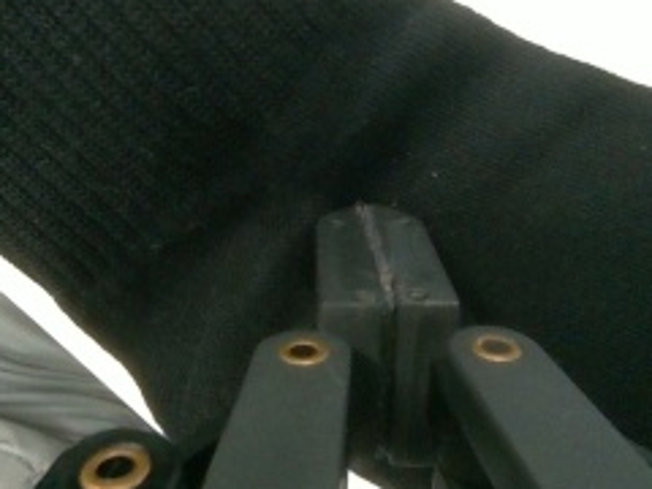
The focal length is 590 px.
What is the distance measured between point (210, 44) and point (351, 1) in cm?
2.5

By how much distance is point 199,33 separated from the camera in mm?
92

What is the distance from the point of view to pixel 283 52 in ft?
0.331

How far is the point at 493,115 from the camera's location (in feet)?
0.323

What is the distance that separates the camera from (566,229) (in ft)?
0.324

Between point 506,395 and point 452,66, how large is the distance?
0.059 metres

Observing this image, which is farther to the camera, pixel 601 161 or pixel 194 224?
pixel 194 224

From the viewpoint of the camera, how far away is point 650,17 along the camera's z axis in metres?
0.097

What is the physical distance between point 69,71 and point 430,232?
0.219 feet

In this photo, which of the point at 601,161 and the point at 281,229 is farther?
the point at 281,229

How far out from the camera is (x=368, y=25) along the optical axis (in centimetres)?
10.0

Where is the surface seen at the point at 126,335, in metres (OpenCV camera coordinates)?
(-0.044, 0.020, 0.130)

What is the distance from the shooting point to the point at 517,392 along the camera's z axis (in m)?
0.062

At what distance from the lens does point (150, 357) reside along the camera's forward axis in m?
0.128

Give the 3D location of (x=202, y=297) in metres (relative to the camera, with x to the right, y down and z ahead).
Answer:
(-0.025, 0.011, 0.121)

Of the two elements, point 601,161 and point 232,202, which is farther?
point 232,202

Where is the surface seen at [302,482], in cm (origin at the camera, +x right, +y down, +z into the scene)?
(-0.2, 2.0, 5.2)

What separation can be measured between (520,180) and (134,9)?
0.221 ft

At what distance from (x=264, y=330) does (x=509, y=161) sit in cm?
5.3

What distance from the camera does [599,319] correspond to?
10.2 cm

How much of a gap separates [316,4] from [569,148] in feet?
0.157
